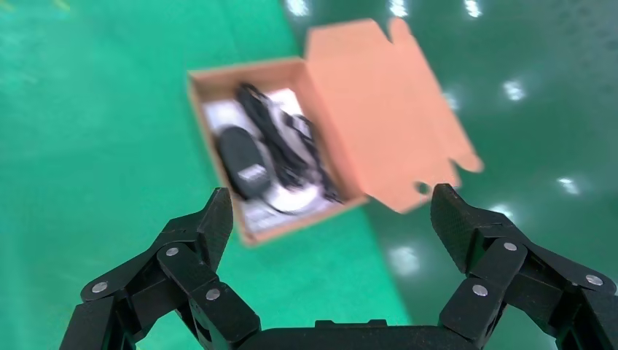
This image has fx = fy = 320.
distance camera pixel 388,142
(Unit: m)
Its depth is about 0.492 metres.

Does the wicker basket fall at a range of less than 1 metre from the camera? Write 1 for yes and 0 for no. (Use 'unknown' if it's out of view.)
unknown

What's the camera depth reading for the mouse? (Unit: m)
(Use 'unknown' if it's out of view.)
It's 0.440 metres away.

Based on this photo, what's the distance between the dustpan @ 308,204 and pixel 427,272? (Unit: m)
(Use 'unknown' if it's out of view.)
unknown

